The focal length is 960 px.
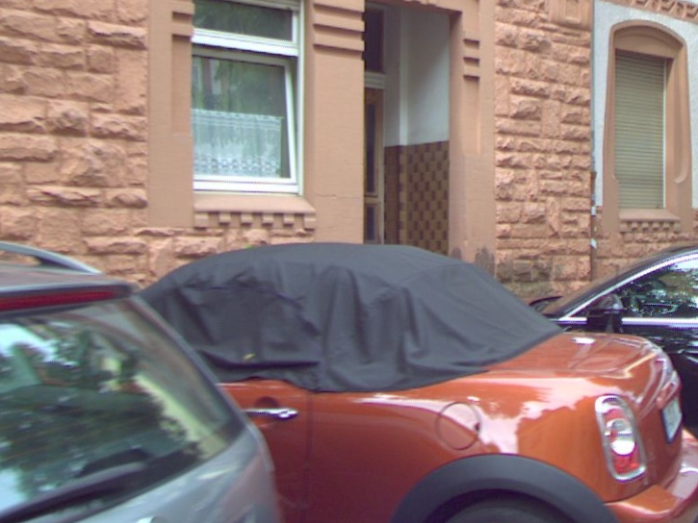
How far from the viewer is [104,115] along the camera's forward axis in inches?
302

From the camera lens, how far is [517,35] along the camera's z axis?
10.2 metres

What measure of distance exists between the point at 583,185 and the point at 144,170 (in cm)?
528

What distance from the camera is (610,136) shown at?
37.7 ft

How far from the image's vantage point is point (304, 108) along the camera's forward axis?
897 centimetres

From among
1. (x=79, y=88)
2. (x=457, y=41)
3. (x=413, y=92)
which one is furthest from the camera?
(x=413, y=92)

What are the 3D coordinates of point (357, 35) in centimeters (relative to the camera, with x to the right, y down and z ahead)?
(11, -246, 1074)

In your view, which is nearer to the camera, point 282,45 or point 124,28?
point 124,28

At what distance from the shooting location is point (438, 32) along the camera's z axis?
10.3 metres

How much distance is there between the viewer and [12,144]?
7269 millimetres

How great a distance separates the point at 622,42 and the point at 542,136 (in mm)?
2123

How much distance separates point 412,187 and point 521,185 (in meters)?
1.23

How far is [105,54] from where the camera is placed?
766cm

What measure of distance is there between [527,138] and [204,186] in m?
3.78

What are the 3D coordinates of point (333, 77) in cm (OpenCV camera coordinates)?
(-13, -166, 893)

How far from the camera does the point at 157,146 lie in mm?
7976

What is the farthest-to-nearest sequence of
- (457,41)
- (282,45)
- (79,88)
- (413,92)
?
(413,92) > (457,41) > (282,45) > (79,88)

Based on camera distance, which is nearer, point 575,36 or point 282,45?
point 282,45

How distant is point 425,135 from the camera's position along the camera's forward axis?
10538 mm

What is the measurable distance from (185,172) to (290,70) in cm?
174

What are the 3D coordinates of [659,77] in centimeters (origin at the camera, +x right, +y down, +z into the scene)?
(408, -232, 1227)

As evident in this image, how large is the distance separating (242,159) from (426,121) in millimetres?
2537

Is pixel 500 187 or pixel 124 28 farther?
pixel 500 187
